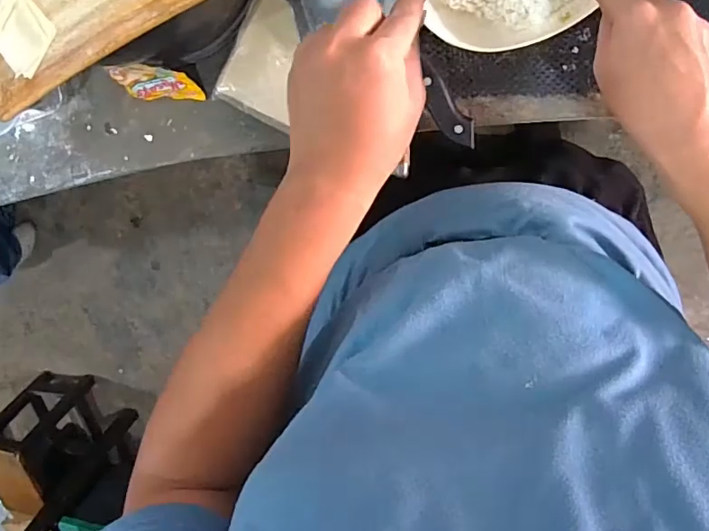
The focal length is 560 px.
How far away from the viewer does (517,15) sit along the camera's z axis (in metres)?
0.41

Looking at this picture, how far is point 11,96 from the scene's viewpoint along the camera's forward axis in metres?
0.40

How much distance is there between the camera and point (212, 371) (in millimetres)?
310

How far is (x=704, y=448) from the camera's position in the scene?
7.57 inches

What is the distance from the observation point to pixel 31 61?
0.37 metres

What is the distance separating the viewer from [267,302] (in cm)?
31.3

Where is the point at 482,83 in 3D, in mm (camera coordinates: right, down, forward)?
(111, -164, 468)

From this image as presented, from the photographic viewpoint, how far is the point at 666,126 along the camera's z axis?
0.875ft

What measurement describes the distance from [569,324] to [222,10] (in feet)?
1.31

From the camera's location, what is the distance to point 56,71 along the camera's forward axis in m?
0.38

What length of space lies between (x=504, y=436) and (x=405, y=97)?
18.7cm

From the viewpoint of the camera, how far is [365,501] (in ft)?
0.68

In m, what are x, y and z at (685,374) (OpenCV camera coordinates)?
(0.167, 0.056, 0.242)

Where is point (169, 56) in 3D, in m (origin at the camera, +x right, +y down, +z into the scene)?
(-0.185, -0.202, 0.494)
